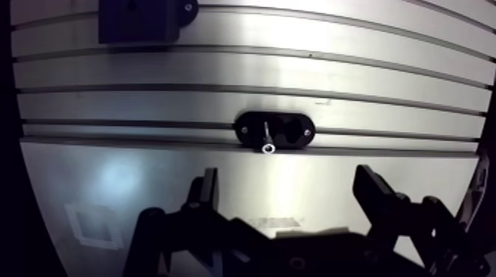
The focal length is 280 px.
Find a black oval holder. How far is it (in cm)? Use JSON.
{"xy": [274, 131], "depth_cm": 35.6}
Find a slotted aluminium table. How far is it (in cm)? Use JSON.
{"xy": [369, 80], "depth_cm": 34.4}
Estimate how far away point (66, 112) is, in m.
0.355
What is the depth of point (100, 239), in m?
0.429
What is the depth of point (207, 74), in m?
0.341
